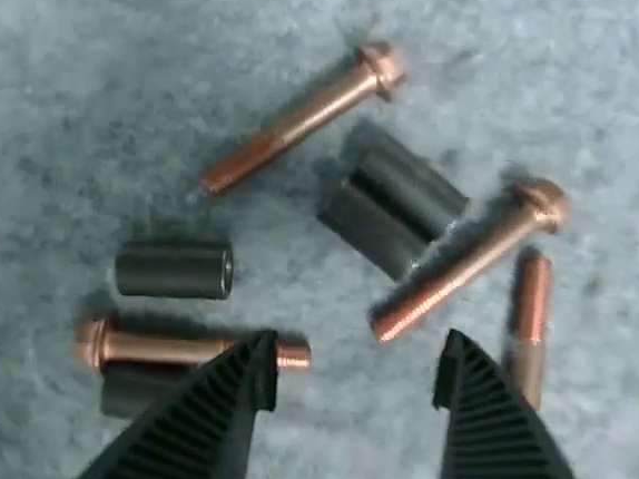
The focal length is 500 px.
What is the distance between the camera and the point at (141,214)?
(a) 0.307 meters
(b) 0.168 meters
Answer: (b)
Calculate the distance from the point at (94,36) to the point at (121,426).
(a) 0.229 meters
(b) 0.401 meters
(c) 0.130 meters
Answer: (c)
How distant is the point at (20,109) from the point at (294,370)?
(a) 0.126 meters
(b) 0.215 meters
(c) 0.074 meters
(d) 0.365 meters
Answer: (a)
